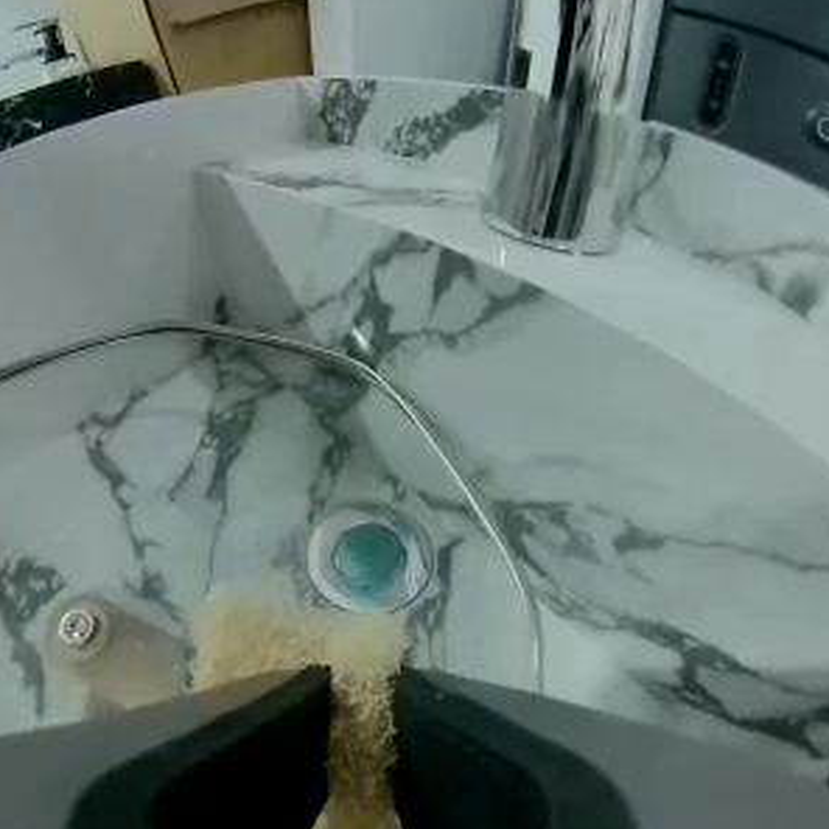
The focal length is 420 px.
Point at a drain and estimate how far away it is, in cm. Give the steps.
Location: (365, 553)
Opposite edges: (309, 558), (429, 558)
Size in pixels = 429 - 309 = 120 px
True size ≈ 5.6 cm
Depth = focal length × true size / size in pixels = 420 × 5.6 / 120 = 19.6 cm
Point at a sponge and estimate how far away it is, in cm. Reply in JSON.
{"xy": [247, 634], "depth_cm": 10.9}
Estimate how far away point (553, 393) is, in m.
0.117
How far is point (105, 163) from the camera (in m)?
0.176
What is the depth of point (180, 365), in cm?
28.8
